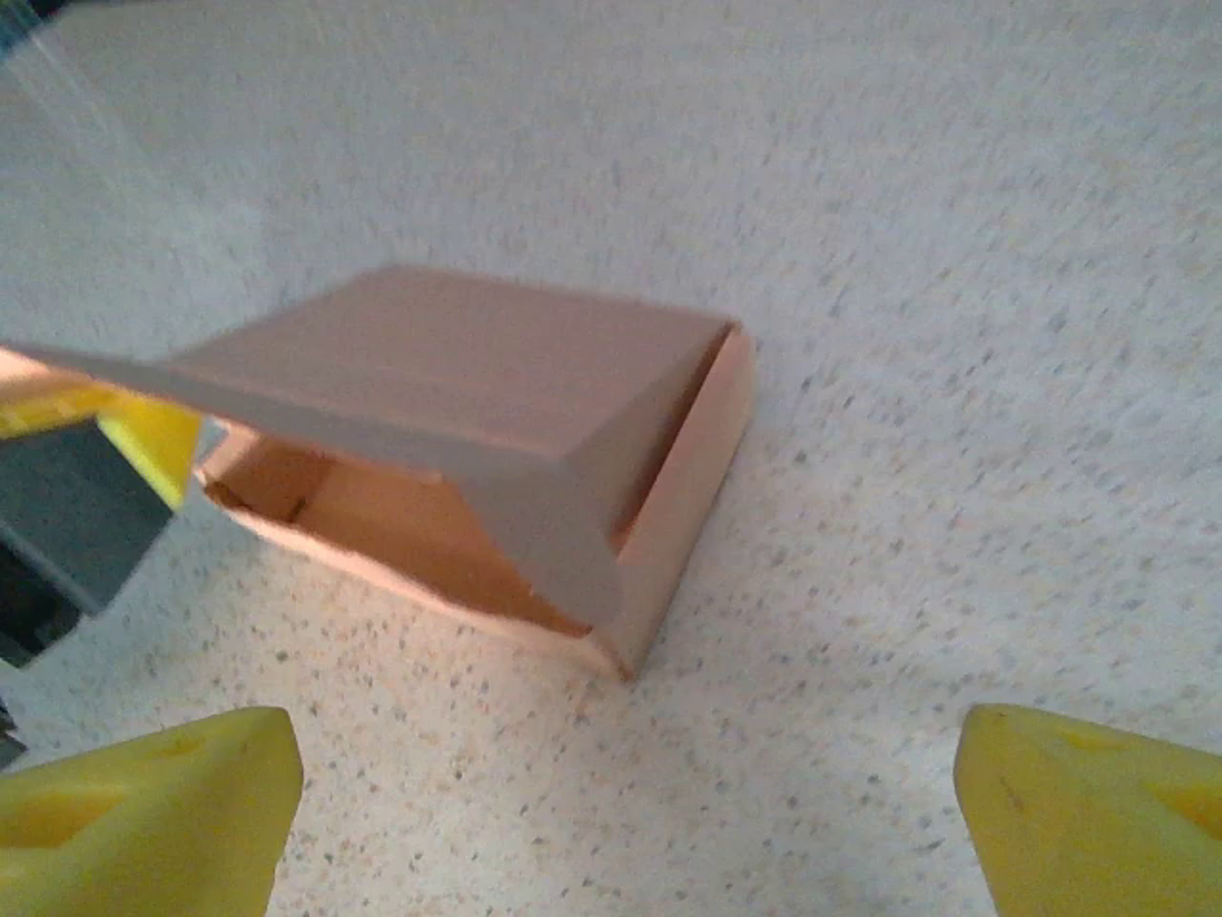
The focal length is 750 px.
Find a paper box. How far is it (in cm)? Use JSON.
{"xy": [499, 449], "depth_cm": 16.1}
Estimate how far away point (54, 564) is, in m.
0.189
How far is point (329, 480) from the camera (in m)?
0.276
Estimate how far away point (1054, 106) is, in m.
0.321
